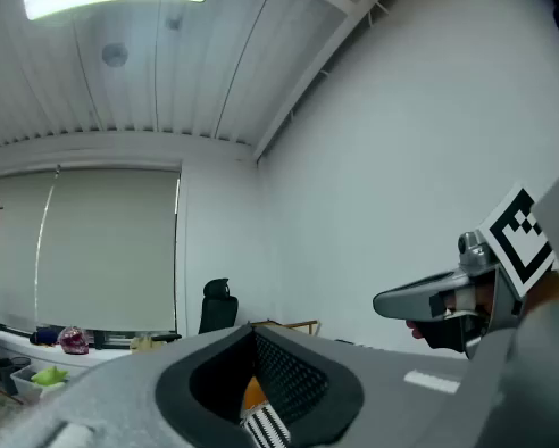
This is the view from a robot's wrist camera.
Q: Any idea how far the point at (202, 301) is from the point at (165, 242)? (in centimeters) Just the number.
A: 75.9
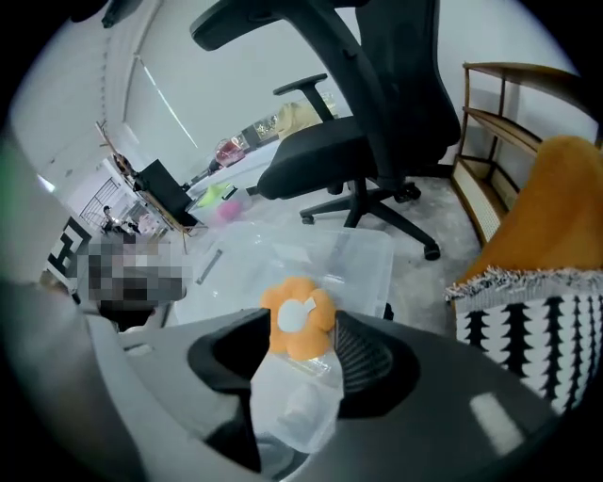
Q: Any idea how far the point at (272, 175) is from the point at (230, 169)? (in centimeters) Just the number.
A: 132.1
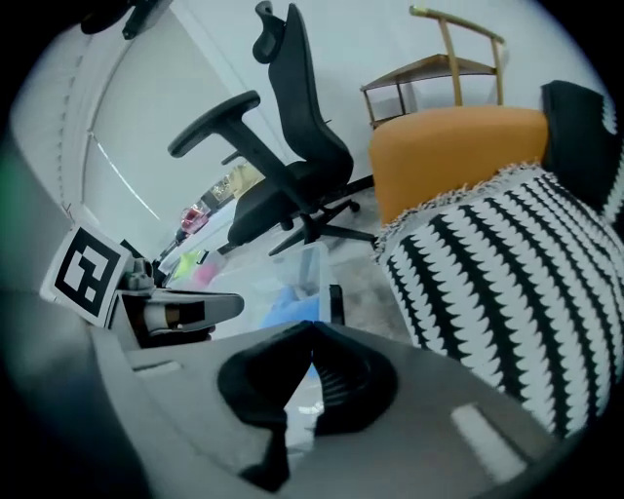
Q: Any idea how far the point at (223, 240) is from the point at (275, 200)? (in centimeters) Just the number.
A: 116.6
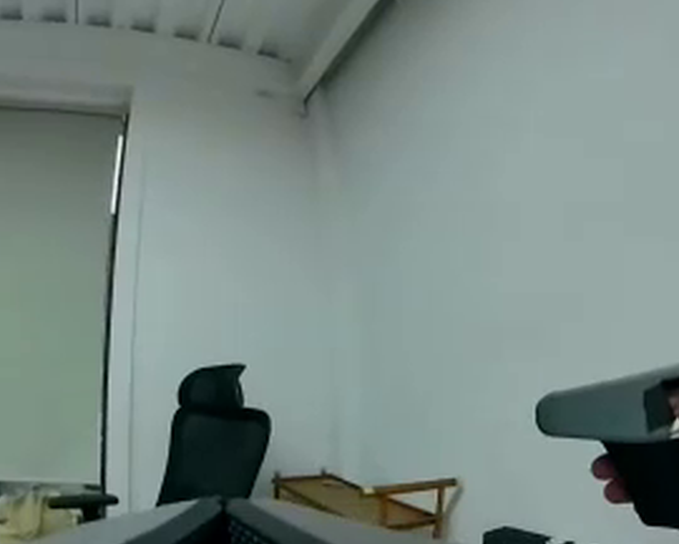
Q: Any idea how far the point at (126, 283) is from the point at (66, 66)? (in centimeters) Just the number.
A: 121.0
